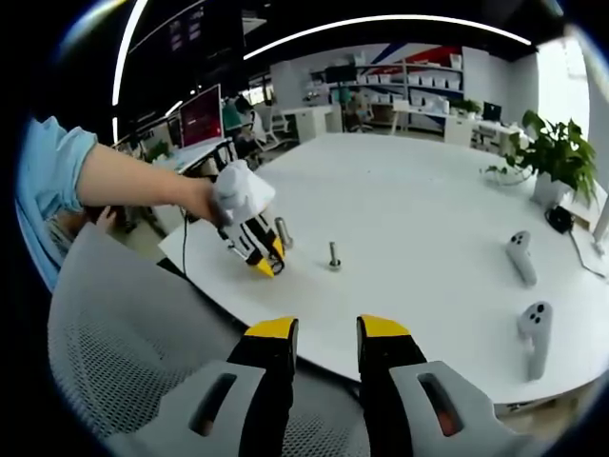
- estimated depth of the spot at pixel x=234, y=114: 70 inches.
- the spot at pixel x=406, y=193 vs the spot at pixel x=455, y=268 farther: The spot at pixel x=406, y=193.
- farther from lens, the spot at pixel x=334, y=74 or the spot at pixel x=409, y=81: The spot at pixel x=409, y=81.
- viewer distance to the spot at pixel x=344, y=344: 10 inches.
